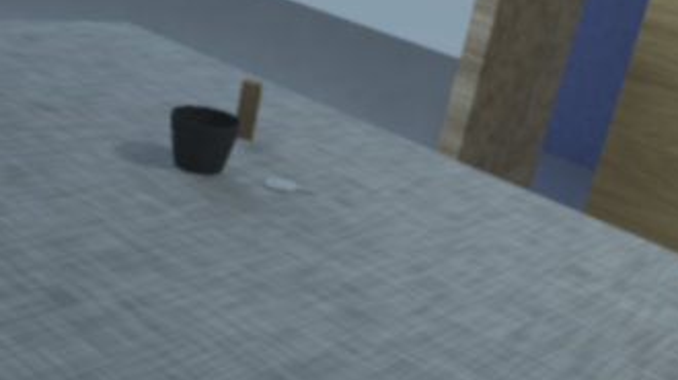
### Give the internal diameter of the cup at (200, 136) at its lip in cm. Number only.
6.1

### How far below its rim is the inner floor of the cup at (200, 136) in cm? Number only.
4.3

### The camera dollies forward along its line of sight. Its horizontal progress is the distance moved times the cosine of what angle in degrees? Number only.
19

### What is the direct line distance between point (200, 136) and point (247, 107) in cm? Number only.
14.3

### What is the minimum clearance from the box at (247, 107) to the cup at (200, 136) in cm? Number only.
8.1

